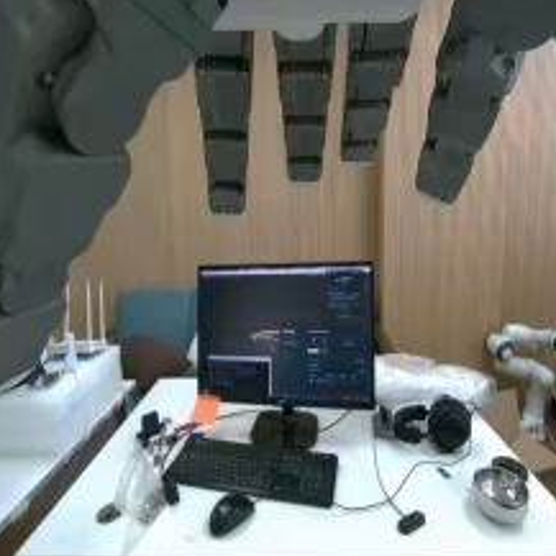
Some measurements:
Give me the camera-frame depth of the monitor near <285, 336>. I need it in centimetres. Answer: Approx. 106.0 cm.
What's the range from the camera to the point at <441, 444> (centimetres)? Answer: Approx. 97.8 cm.
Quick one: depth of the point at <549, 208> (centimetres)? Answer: Approx. 249.4 cm.
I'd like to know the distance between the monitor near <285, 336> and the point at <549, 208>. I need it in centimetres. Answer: Approx. 246.1 cm.
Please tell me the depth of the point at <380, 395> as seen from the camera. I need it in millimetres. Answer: Approx. 1113 mm.
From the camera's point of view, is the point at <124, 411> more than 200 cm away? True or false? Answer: False.
